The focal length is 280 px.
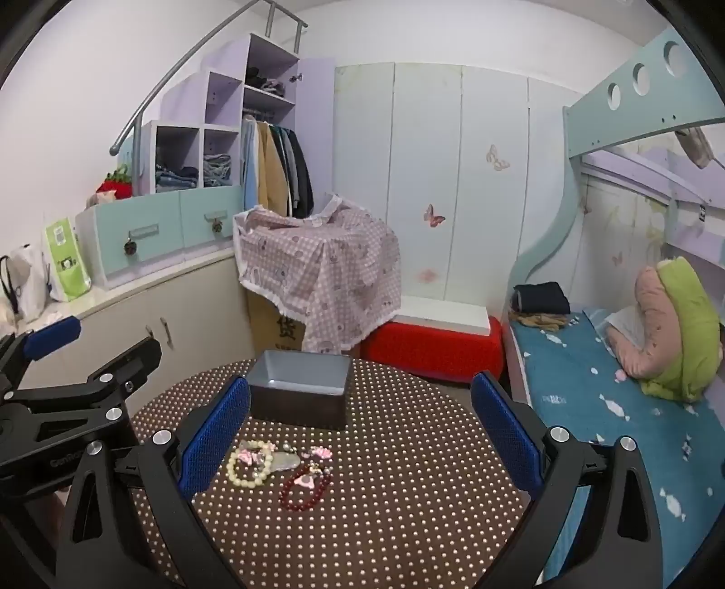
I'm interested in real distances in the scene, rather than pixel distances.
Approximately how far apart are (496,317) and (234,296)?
1.475 meters

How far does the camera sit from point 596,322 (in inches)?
46.51

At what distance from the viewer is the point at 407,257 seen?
5.427 feet

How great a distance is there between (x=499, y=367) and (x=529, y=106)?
148.2 centimetres

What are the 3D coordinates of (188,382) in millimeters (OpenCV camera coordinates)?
(-305, 146, 427)

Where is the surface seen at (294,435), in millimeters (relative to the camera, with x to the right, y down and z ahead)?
(-86, 185, 351)

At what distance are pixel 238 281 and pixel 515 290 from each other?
1380 millimetres

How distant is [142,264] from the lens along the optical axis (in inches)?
31.20

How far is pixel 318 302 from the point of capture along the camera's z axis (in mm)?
989

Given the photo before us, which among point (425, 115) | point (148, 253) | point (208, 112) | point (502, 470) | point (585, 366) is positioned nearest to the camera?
point (502, 470)

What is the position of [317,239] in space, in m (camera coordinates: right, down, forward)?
(-0.141, -0.222, 0.986)

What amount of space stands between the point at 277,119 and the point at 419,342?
163.9 centimetres

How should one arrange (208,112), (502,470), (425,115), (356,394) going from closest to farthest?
(502,470) → (356,394) → (208,112) → (425,115)

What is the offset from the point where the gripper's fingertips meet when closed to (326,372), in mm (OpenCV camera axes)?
(-49, 75, 304)

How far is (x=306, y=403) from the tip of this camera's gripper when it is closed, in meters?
0.244

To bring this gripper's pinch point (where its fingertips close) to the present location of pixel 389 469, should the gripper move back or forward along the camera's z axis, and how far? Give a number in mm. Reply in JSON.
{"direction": "forward", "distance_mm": 172}

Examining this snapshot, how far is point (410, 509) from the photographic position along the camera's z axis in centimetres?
24.3

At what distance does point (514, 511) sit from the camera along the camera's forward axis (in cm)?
21.5

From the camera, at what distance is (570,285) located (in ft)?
4.344

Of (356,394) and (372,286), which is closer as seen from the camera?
(356,394)

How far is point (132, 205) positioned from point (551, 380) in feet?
5.390

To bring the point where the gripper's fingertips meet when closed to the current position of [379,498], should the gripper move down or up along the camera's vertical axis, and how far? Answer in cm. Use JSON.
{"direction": "down", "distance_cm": 18.5}

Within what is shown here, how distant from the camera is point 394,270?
1511 millimetres

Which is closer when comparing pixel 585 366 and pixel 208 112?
pixel 585 366

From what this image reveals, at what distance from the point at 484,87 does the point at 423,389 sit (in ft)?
5.359

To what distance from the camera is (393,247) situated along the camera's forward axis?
58.81 inches

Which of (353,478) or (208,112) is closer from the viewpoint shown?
(353,478)
